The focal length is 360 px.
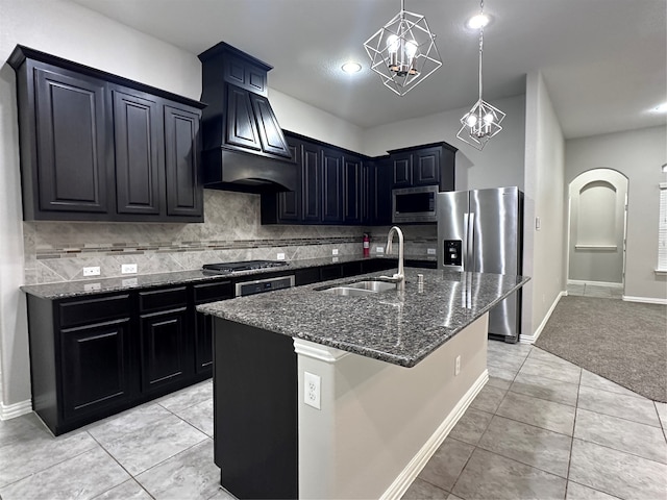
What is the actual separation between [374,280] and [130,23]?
2860 millimetres

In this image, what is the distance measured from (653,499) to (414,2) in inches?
130

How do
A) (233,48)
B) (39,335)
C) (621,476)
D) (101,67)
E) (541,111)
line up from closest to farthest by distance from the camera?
(621,476) → (39,335) → (101,67) → (233,48) → (541,111)

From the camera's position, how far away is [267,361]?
4.89 feet

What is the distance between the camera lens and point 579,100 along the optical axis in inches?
184

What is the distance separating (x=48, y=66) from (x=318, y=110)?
10.7ft

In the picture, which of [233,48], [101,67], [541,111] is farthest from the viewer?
[541,111]

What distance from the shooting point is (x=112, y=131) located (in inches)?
102

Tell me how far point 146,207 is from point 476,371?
114 inches

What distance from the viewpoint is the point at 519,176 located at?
15.1 ft

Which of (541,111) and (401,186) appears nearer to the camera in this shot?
(541,111)

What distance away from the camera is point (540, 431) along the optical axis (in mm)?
2268

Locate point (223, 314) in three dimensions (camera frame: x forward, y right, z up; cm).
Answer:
(153, -47, -28)

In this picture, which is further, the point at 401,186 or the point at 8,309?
the point at 401,186

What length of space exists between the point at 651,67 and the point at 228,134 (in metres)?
4.39

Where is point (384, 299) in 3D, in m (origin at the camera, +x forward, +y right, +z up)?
(1.86, 0.26, -0.26)

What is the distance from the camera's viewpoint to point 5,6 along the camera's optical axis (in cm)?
234

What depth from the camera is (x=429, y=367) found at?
2010mm

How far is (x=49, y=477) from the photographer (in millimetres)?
1834

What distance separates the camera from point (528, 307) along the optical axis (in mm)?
3984

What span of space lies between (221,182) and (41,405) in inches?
80.9

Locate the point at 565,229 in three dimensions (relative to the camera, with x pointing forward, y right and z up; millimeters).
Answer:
(6992, 4554, 399)

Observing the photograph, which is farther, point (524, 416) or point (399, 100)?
point (399, 100)
